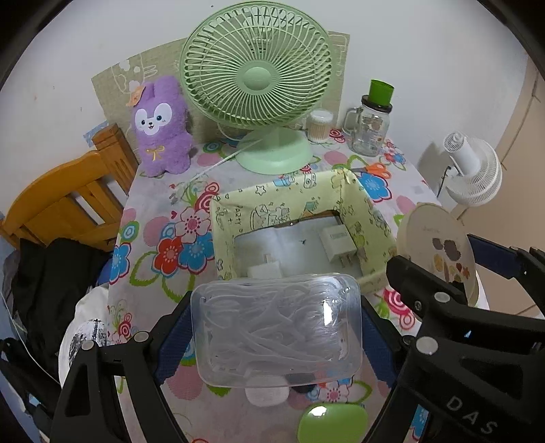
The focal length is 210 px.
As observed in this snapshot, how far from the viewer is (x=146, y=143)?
1.128 ft

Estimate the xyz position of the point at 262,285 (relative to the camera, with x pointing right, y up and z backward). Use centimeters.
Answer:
(-0.7, -2.5, -10.8)

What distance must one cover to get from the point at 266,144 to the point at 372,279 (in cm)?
34.8

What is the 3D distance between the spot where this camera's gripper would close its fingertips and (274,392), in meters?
0.163

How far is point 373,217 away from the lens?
239mm

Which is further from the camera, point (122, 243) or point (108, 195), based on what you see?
point (108, 195)

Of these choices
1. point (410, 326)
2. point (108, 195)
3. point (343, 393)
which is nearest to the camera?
point (343, 393)

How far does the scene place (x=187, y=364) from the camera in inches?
8.98

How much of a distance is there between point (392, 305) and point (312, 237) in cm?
16.5

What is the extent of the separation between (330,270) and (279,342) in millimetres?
211

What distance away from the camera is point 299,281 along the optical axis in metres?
0.108

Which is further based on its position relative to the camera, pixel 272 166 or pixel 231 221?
pixel 272 166

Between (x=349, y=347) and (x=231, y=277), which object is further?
(x=231, y=277)

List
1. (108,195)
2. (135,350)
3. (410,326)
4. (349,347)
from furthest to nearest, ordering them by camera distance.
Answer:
(108,195) → (410,326) → (349,347) → (135,350)

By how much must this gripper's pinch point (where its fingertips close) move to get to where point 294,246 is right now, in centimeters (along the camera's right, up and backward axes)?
(3.0, 2.1, -18.3)

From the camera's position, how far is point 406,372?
0.152 ft

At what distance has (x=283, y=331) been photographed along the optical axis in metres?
0.099

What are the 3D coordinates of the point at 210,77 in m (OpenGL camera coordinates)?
(-0.083, 0.208, -0.202)

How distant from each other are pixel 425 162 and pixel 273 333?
96.3 centimetres

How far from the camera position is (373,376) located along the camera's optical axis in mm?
215

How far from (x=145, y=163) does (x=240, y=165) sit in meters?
0.218

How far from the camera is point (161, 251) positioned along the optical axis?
32.0cm

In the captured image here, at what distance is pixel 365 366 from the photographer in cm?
22.4

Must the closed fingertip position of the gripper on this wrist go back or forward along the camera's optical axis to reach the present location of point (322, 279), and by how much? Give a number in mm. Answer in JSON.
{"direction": "back", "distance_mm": 23}

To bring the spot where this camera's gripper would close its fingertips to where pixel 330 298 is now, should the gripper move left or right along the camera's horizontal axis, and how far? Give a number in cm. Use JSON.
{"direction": "right", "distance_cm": 3.0}

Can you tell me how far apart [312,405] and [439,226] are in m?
0.248

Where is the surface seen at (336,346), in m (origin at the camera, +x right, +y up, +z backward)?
(0.032, -0.056, -0.095)
